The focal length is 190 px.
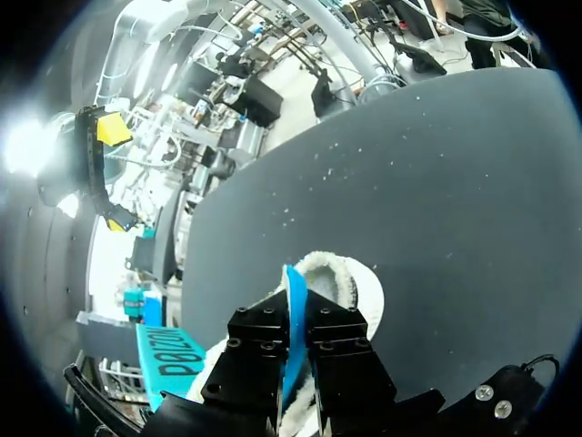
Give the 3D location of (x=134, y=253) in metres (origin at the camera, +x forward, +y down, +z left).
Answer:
(1.528, 0.329, 1.766)

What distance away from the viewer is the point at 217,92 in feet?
5.50

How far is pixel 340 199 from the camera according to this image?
200 mm

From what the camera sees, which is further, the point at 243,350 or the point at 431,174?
the point at 431,174

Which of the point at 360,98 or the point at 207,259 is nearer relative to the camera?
the point at 207,259

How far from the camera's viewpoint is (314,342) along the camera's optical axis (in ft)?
0.23

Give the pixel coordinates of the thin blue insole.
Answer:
(293, 285)

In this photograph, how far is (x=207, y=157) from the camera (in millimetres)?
2149

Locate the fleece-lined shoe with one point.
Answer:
[345,281]

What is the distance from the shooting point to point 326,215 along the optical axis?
0.21 meters

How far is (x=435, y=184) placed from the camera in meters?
0.13

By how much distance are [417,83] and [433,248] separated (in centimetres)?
20.4

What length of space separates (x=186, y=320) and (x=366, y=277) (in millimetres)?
522

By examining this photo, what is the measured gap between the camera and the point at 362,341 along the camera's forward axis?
70mm

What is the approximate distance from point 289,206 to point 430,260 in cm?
18.1

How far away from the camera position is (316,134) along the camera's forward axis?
260 millimetres

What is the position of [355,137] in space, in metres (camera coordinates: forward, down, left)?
(0.208, -0.104, -0.071)

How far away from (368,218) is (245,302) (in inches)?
8.27

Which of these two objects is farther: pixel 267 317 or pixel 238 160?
pixel 238 160
